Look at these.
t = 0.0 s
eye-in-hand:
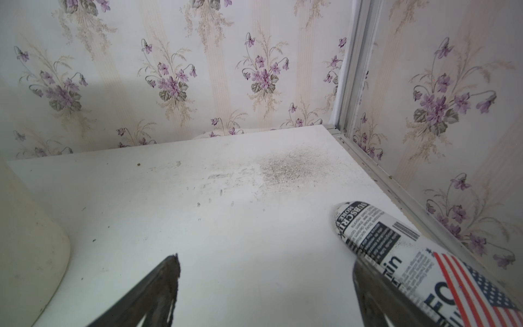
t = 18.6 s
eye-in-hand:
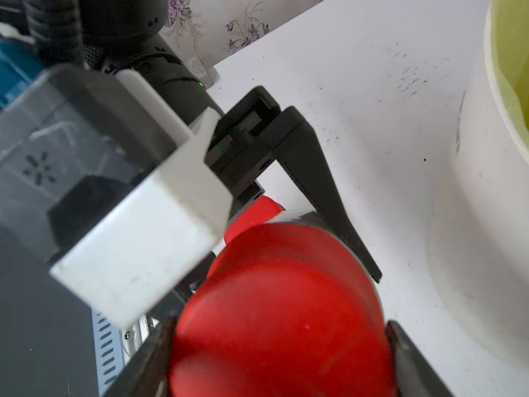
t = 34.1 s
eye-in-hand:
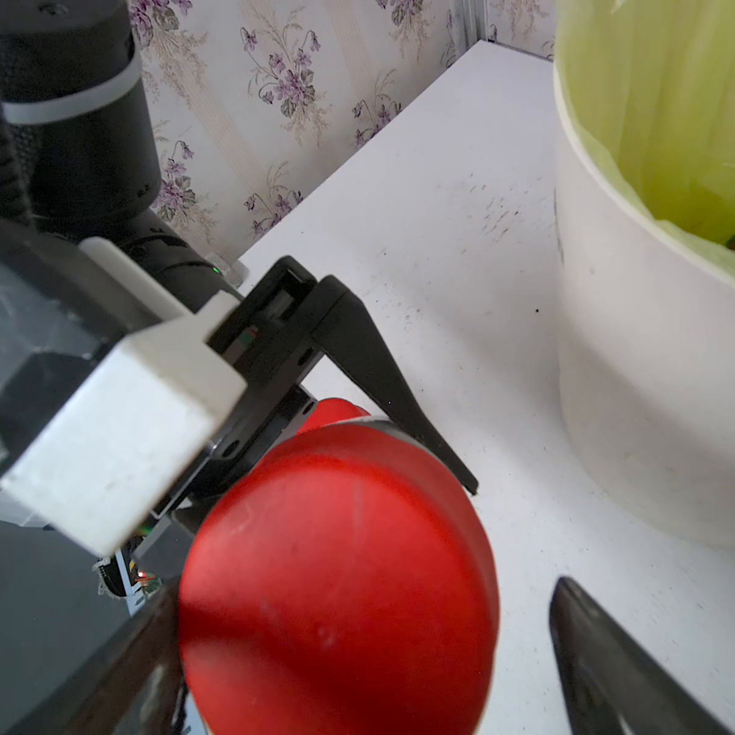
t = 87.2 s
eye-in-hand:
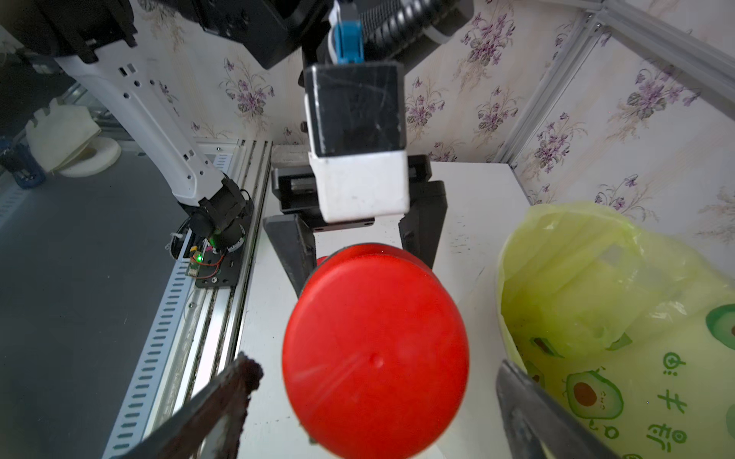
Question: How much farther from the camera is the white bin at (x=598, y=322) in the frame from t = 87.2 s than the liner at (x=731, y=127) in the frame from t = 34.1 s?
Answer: 5.7 cm.

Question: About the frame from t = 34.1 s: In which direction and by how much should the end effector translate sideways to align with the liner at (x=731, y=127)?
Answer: Right 21.9 cm.

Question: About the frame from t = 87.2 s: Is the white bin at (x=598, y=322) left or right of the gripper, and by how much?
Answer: Right 27.1 cm.

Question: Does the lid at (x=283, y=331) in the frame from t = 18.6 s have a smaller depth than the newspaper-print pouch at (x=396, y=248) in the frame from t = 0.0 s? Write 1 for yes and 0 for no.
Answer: 1

